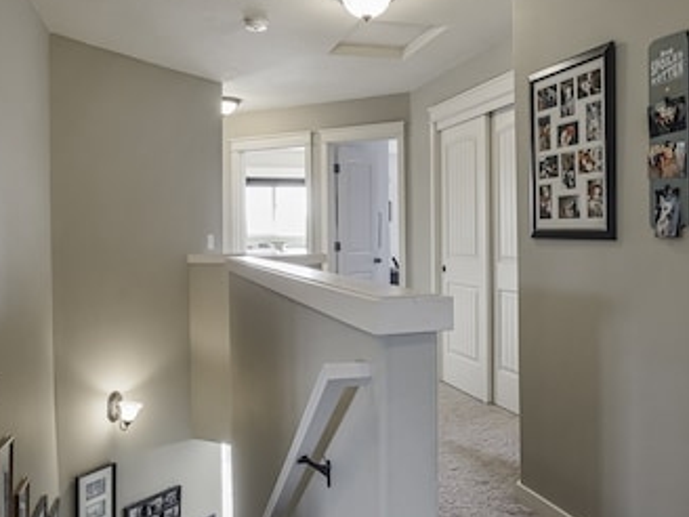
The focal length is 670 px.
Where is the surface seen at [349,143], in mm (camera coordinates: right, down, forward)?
(54, -1128, 6578)

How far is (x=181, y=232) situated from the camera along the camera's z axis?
5367 millimetres

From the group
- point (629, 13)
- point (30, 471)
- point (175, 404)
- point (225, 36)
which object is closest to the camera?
point (629, 13)

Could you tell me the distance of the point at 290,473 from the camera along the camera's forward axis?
204 cm

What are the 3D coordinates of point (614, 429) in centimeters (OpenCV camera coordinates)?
(91, 58, 226)

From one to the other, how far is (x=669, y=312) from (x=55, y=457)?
12.6 feet

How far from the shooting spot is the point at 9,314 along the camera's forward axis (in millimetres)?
3158

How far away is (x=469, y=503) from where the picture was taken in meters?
2.79

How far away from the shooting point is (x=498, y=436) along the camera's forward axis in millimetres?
3724

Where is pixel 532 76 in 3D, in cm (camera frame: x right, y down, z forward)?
(75, -73, 266)

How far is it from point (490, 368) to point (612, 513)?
226 centimetres

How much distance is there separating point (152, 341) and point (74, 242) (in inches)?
38.5

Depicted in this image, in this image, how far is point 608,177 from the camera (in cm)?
225

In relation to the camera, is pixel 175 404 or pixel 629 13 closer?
pixel 629 13

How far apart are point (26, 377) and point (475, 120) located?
10.8ft

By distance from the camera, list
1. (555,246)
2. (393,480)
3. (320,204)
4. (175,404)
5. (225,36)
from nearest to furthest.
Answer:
1. (393,480)
2. (555,246)
3. (225,36)
4. (175,404)
5. (320,204)

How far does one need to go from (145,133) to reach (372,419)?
412 centimetres

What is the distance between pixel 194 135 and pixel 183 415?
7.41 feet

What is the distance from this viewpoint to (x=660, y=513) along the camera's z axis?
2.05 metres

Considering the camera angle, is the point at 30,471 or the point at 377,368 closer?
the point at 377,368

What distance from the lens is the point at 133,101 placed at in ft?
16.4

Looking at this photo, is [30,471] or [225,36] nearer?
[30,471]

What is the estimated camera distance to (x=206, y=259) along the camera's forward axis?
526 centimetres
